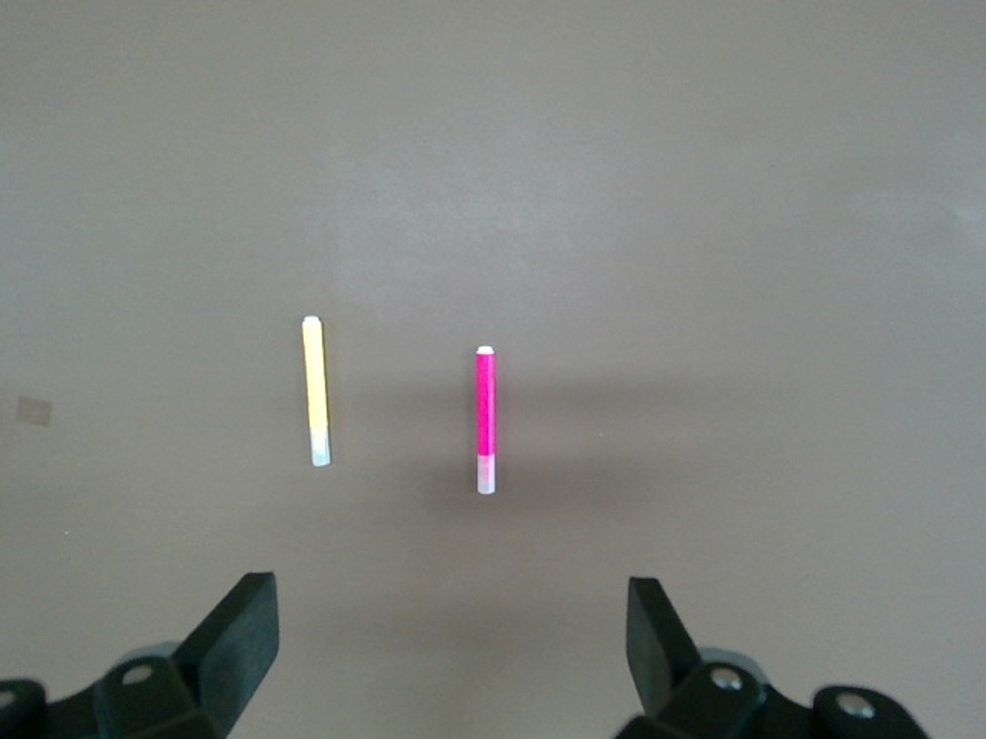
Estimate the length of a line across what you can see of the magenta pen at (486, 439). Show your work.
Physical size ~ 13.2 cm
Endpoints: (486, 347), (486, 493)
Size in the image = 493 - 347 = 146 px
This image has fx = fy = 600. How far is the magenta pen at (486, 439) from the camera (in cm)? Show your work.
Distance from the camera = focal length * physical size / size in the image = 600 * 13.2 / 146 = 54.2 cm
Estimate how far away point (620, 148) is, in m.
0.509
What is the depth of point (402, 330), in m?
0.527
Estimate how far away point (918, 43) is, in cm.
50.1
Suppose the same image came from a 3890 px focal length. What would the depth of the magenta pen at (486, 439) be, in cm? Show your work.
Distance from the camera = focal length * physical size / size in the image = 3890 * 13.2 / 146 = 351.7 cm
